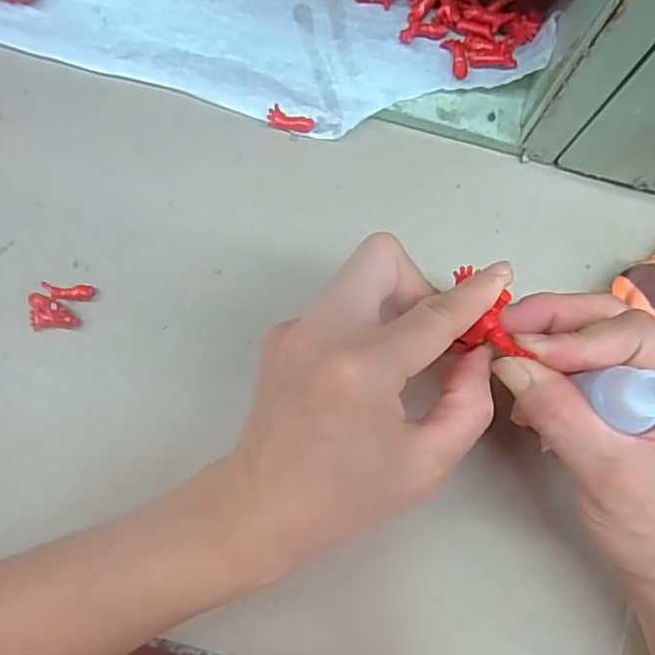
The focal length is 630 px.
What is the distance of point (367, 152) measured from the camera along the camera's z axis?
1.057ft

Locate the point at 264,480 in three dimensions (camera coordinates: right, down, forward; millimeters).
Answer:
(-22, 53, 216)

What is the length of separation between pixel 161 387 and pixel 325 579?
0.385ft

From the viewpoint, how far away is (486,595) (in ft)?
0.929

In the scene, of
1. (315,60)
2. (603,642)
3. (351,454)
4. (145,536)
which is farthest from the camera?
(315,60)

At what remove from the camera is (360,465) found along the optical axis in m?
0.206

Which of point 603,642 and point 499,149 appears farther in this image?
point 499,149

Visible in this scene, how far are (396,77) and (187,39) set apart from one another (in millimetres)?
106

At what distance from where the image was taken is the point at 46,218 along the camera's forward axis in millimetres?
309

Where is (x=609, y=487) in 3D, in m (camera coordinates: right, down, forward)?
(0.097, 0.055, 0.218)

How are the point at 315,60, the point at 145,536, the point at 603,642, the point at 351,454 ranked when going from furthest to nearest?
the point at 315,60
the point at 603,642
the point at 145,536
the point at 351,454

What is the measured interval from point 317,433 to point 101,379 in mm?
139

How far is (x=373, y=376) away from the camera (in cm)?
19.9

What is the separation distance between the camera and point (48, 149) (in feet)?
1.038

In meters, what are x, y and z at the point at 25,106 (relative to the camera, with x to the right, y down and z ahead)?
(-0.154, -0.113, 0.319)

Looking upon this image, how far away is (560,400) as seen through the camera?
0.225 metres

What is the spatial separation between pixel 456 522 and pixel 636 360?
0.112 meters

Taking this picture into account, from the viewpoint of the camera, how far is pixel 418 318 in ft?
0.706

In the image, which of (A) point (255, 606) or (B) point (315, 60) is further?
(B) point (315, 60)

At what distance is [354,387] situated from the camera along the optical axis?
19.8 centimetres

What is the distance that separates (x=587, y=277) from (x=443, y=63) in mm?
129

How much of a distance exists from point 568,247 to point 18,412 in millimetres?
281

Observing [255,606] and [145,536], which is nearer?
[145,536]
